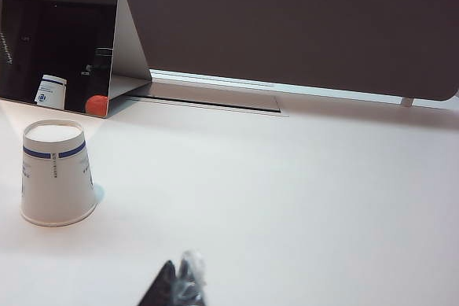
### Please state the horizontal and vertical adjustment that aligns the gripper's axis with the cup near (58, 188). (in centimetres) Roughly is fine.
14 left, 14 down

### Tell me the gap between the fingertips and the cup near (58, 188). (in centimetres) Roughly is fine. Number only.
28

